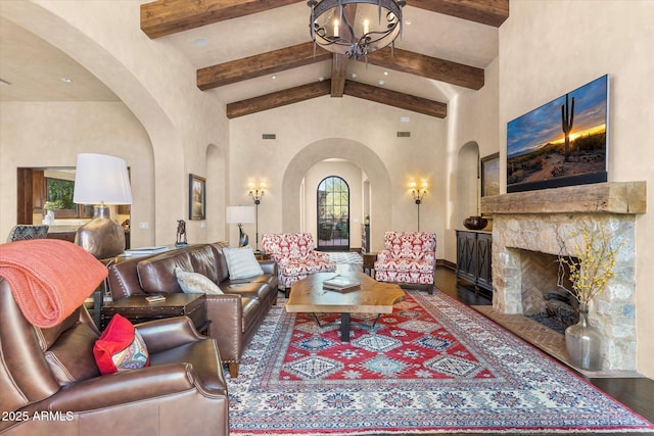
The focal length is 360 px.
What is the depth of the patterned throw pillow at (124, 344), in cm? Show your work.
Edge pixels: (117, 313), (117, 372)
True size ≈ 27.1 cm
Size in pixels = 372 - 313 = 59 px
Depth = focal length * true size / size in pixels = 360 * 27.1 / 59 = 165.4 cm
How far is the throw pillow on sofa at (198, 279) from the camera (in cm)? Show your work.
Edge pixels: (176, 279), (223, 293)
True size ≈ 39.6 cm
Size in pixels = sqrt((223 - 176)^2 + (293 - 279)^2) = 49 px
Depth = focal length * true size / size in pixels = 360 * 39.6 / 49 = 290.9 cm
